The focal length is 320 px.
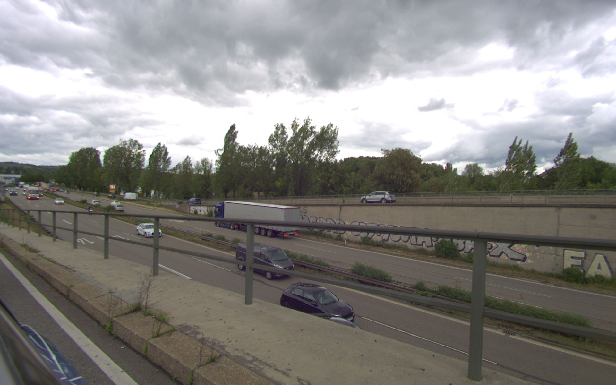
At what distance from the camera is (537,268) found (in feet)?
89.3

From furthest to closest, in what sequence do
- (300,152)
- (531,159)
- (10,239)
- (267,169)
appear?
(267,169) > (300,152) > (531,159) > (10,239)

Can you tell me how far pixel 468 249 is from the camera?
30837 mm

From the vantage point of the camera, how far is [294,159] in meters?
61.2

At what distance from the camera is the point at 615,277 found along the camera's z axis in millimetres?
24066

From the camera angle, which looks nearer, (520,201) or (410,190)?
(520,201)

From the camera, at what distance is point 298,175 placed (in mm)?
66050

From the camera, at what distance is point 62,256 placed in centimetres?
752

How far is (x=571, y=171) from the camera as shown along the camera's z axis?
111 ft

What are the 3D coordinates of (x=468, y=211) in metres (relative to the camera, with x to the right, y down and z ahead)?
(15.99, 1.85, 30.87)

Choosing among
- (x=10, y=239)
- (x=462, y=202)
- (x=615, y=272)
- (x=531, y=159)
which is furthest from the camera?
(x=531, y=159)

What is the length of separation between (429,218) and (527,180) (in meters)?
18.4

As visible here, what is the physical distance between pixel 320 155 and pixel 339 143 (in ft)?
16.4

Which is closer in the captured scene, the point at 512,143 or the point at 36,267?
the point at 36,267

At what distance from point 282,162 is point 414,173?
1104 inches

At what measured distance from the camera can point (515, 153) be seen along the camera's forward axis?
1485 inches

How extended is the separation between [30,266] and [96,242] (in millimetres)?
32077

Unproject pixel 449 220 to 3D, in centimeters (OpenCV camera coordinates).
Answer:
(1460, 285, 3201)

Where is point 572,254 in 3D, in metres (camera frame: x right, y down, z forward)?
(21.67, 4.98, 25.79)

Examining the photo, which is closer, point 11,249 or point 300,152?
point 11,249

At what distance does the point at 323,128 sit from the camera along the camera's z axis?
211 feet

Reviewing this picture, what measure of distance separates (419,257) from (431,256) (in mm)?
1215

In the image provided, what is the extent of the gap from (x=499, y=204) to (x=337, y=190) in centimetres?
2748
